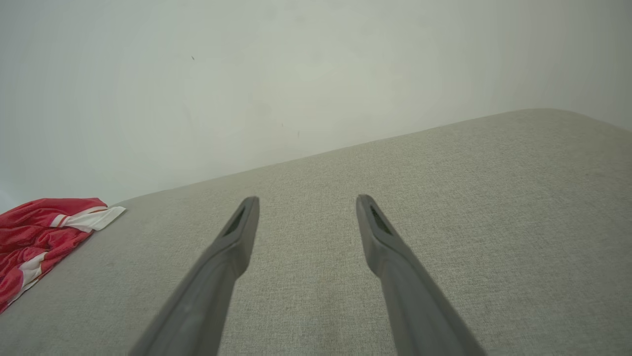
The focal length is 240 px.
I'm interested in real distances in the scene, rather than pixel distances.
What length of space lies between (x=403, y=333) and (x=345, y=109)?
586mm

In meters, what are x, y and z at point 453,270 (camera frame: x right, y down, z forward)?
(0.112, 0.076, 0.193)

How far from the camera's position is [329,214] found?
0.945 ft

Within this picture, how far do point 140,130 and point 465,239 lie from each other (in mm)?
803

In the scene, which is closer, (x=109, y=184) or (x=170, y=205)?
(x=170, y=205)

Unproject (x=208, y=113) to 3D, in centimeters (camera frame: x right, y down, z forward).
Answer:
(-28.0, -16.6, 64.0)

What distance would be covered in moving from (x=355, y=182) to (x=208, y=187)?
0.30 m

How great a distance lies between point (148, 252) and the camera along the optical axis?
32.6cm

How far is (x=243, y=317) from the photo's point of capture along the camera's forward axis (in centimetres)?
21.2

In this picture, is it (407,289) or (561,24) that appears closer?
(407,289)

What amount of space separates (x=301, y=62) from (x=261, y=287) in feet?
1.64

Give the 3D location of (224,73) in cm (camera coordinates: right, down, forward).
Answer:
(-21.8, -25.0, 58.8)

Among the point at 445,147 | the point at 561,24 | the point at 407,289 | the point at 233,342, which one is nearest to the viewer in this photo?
the point at 407,289

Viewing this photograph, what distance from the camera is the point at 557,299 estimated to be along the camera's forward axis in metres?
0.16

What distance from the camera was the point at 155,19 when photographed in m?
0.54

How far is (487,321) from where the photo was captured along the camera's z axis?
0.16 meters

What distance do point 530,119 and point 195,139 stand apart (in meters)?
0.74

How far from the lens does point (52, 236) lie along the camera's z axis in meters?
0.39

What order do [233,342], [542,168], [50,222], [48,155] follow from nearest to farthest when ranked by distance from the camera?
[233,342] < [542,168] < [50,222] < [48,155]

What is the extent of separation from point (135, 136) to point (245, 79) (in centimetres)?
38.4

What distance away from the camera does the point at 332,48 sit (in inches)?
21.41

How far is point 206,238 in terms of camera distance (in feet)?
1.04

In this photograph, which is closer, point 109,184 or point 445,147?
point 445,147
